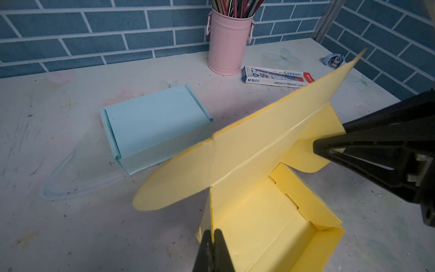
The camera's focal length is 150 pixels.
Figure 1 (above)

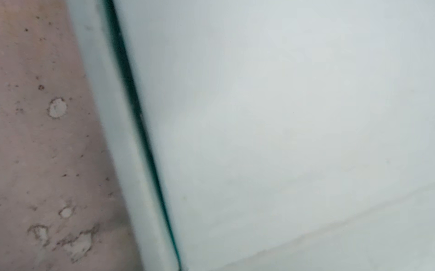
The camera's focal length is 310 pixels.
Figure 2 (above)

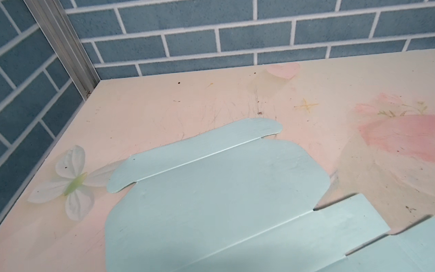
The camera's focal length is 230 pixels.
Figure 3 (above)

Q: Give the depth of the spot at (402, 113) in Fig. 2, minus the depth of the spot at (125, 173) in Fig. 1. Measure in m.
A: -0.148 meters.
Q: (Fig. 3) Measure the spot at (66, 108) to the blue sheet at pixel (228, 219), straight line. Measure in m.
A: 0.374 meters.
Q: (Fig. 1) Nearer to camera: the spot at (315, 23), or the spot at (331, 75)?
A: The spot at (331, 75).
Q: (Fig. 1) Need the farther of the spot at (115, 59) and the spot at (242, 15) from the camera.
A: The spot at (115, 59).
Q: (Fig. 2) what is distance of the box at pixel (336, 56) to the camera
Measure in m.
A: 0.083 meters.
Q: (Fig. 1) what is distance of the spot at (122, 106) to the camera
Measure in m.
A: 0.255 meters.
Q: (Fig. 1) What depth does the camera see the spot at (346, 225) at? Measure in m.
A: 0.232 meters.
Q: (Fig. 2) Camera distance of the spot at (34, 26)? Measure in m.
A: 0.130 meters.
